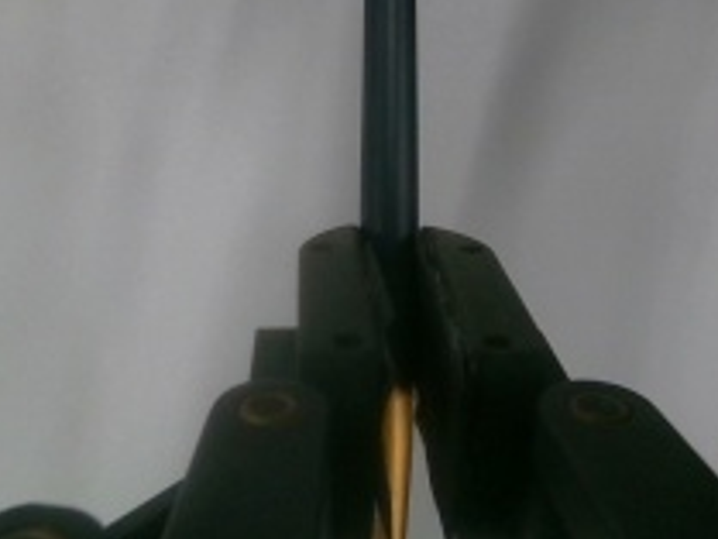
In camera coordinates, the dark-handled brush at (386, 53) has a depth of 8.8 centimetres.
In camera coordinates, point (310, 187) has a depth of 18.2 centimetres.
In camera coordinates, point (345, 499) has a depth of 7.8 centimetres.
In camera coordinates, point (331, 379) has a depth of 7.7 centimetres.
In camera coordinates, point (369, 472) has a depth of 7.8 centimetres.
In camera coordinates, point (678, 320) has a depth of 21.1 centimetres.
